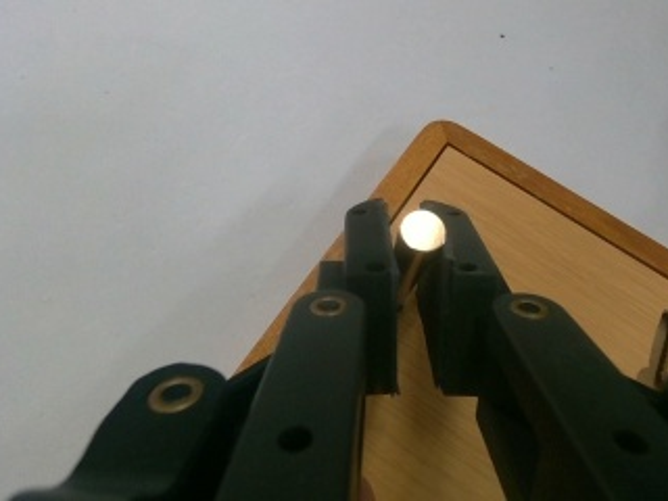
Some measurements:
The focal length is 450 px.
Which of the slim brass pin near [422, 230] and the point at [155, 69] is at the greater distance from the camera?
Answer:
The point at [155, 69].
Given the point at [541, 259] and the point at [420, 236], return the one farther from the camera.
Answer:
The point at [541, 259].
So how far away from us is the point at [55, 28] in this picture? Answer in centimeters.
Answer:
About 15.5 cm.
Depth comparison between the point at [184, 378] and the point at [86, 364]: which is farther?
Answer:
The point at [86, 364].
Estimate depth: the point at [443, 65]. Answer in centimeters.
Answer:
About 17.5 cm.
